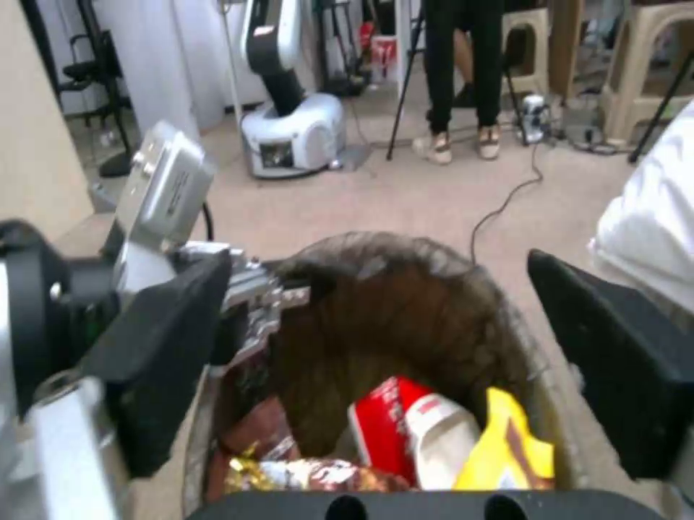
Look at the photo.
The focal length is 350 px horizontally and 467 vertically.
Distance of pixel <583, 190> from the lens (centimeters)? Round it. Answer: Approximately 143 cm.
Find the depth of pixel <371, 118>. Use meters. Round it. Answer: Approximately 2.59 m.
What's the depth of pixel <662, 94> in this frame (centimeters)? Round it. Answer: Approximately 168 cm.
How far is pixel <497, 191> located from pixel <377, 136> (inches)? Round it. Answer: Approximately 37 in.
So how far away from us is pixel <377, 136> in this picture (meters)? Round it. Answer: Approximately 2.27 m.
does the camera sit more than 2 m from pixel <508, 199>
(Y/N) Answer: N.
